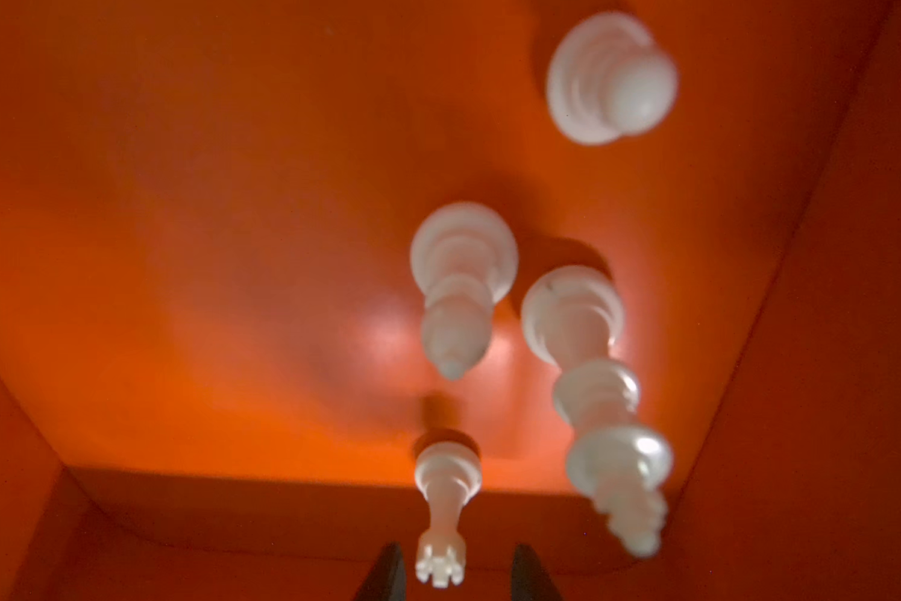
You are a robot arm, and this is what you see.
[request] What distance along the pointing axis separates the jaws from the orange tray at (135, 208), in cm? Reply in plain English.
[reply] Moving straight along its axis, the tool tip reaches the level of the orange tray at (135, 208) after 2.1 cm.
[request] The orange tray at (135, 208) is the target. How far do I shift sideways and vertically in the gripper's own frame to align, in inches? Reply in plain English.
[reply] The in-plane displacement from the gripper axis to the orange tray at (135, 208) amounts to 2.4 in to the left and 2.8 in up.
